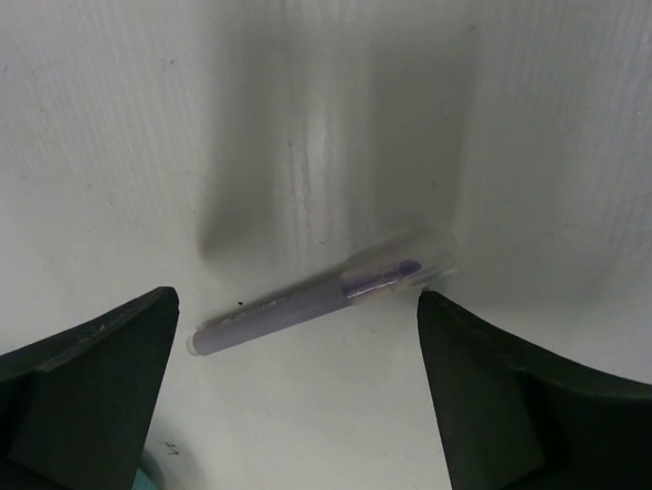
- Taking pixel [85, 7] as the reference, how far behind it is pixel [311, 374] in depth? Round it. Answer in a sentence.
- How much farther pixel [311, 374] is than pixel [85, 7] from the camera: 0.07 m.
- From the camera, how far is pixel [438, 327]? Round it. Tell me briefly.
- In camera coordinates, pixel [438, 327] has a depth of 0.13 m.
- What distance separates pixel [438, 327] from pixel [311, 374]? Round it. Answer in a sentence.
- Measured in 3D, the distance from pixel [438, 327] to pixel [311, 374] is 0.08 m.
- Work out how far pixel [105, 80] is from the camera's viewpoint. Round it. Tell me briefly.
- Pixel [105, 80] sits 0.13 m from the camera.
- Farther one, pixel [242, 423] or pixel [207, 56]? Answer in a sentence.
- Out of pixel [242, 423] and pixel [207, 56], the one further from the camera is pixel [242, 423].
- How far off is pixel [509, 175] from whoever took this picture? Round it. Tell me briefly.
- The scene depth at pixel [509, 175] is 0.12 m.
